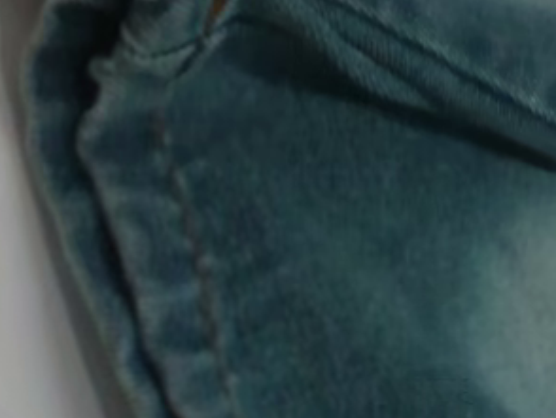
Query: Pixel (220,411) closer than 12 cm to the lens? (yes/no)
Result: no
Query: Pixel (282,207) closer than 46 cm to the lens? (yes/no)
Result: yes
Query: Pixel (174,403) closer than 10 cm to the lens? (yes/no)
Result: no
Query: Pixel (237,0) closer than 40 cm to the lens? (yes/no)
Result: yes
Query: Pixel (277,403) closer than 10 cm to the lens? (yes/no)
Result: no
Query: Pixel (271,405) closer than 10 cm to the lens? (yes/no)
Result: no
